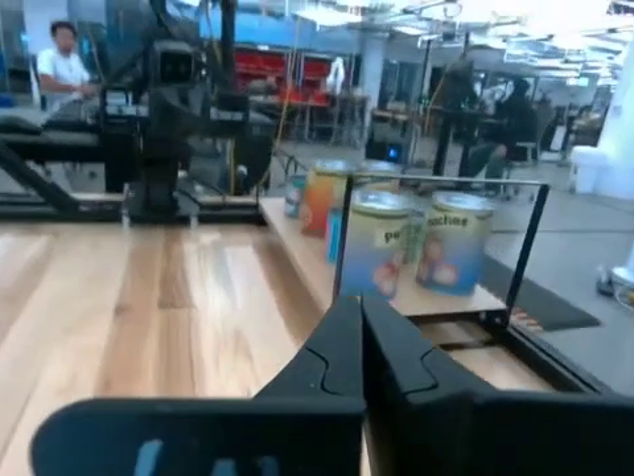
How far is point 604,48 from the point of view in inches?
164.73

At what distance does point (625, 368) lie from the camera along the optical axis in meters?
1.931

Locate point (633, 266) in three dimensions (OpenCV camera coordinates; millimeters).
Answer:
(2104, 189, 2857)

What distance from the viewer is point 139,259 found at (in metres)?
0.583

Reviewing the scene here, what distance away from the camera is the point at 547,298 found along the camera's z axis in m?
2.550

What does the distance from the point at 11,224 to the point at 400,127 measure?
4.219 metres

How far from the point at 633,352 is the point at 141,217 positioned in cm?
233.4

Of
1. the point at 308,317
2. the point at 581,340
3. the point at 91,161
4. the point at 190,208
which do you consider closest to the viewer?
the point at 308,317

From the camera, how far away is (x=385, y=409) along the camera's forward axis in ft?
0.253

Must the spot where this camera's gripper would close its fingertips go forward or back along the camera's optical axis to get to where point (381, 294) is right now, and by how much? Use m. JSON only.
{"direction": "forward", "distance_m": 0.329}

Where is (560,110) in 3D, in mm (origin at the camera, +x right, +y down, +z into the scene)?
(2499, -1308, 4418)

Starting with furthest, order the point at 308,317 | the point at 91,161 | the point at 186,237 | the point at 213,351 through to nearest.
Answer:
1. the point at 91,161
2. the point at 186,237
3. the point at 308,317
4. the point at 213,351

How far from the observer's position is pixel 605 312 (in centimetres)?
244.2

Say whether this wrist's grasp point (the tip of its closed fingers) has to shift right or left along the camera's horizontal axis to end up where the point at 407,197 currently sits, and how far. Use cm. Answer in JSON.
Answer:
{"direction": "right", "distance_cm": 8.5}

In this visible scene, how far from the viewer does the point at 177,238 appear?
2.193ft

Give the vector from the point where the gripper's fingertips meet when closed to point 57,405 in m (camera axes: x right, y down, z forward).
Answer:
(-0.206, 0.107, 0.208)

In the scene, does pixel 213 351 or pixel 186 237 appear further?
pixel 186 237

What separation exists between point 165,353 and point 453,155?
14.560 feet

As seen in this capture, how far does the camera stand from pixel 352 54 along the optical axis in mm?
4289

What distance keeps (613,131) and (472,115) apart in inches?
50.72

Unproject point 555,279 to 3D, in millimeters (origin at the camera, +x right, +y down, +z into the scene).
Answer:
(1564, 274, 2822)

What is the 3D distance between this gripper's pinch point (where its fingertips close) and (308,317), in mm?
381

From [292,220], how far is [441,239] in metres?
0.272

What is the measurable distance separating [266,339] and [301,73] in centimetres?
428.7

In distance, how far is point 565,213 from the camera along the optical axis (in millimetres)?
4185

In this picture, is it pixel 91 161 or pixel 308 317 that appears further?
pixel 91 161
